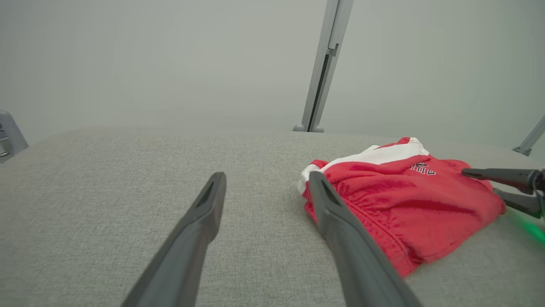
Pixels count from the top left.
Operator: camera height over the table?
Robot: The camera is at 6.5 inches.
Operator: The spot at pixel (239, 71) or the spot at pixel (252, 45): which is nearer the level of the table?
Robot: It's the spot at pixel (239, 71).
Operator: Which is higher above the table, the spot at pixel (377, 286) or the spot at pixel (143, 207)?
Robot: It's the spot at pixel (377, 286).
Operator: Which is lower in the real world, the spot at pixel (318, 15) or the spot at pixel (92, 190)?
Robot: The spot at pixel (92, 190) is lower.
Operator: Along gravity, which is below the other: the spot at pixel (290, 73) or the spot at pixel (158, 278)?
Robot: The spot at pixel (290, 73) is lower.
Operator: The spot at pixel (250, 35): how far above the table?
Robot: It's 4.9 inches up.
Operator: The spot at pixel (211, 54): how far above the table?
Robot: Its height is 2.8 inches.
